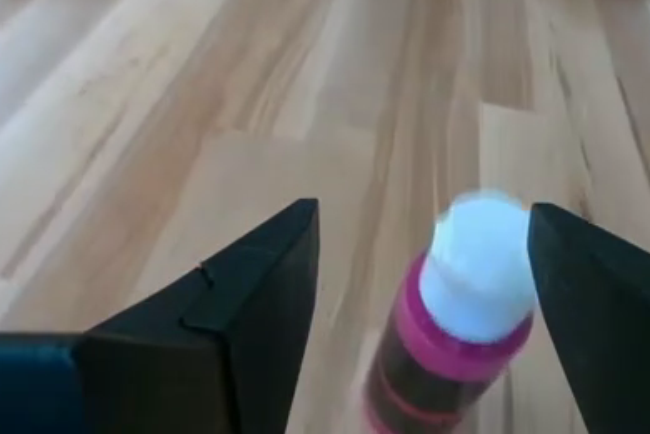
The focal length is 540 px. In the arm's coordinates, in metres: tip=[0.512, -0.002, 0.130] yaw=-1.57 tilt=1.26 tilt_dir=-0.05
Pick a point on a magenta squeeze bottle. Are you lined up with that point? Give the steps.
Magenta squeeze bottle: pixel (462, 314)
Spot straight below the gripper: (398, 334)
Error right in the image ≈ 0.012 m
Error up in the image ≈ -0.003 m
Image right, in the arm's axes = (cos(yaw), sin(yaw)) = (cos(-1.57), sin(-1.57)) = (0.001, -1.000)
Image up, in the arm's axes = (-sin(yaw), cos(yaw)) = (1.000, 0.001)
Move = error right * image right + error up * image up = 0.012 * (0.001, -1.000) + (-0.003) * (1.000, 0.001) = (-0.003, -0.012) m
New position = tip + move = (0.512, -0.002) + (-0.003, -0.012) = (0.509, -0.014) m
Length of the move = sqrt((-0.003)^2 + (-0.012)^2) = 0.012 m
Lined up (within 0.02 m)? 0.012 < 0.02, so yes
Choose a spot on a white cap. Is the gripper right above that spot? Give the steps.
White cap: pixel (477, 281)
Spot straight below the gripper: (398, 334)
Error right in the image ≈ 0.013 m
Error up in the image ≈ -0.002 m
Image right, in the arm's axes = (cos(yaw), sin(yaw)) = (cos(-1.57), sin(-1.57)) = (0.001, -1.000)
Image up, in the arm's axes = (-sin(yaw), cos(yaw)) = (1.000, 0.001)
Move = error right * image right + error up * image up = 0.013 * (0.001, -1.000) + (-0.002) * (1.000, 0.001) = (-0.002, -0.013) m
New position = tip + move = (0.512, -0.002) + (-0.002, -0.013) = (0.510, -0.015) m
Length of the move = sqrt((-0.002)^2 + (-0.013)^2) = 0.013 m
Lined up (within 0.02 m)? 0.013 < 0.02, so yes
